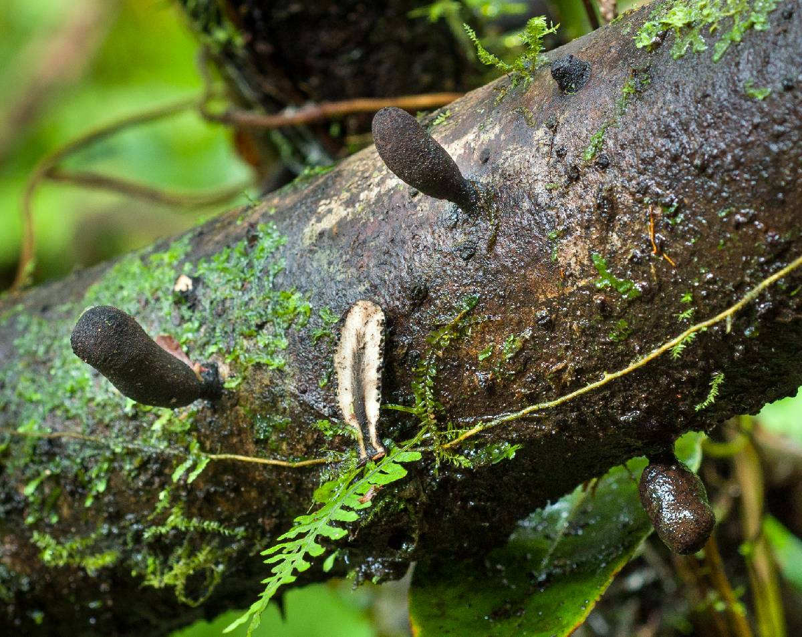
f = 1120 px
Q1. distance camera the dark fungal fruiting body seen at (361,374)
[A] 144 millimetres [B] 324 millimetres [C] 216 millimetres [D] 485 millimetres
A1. C

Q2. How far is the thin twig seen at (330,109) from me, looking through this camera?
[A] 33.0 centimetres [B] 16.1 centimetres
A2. A

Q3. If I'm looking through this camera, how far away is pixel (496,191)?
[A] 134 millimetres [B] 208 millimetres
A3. B

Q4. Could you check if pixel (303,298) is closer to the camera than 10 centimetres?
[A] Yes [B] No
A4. B

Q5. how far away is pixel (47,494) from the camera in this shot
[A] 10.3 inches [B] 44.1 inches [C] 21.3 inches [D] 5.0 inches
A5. A

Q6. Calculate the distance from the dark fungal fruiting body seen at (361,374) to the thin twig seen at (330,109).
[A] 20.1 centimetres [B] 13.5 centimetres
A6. B

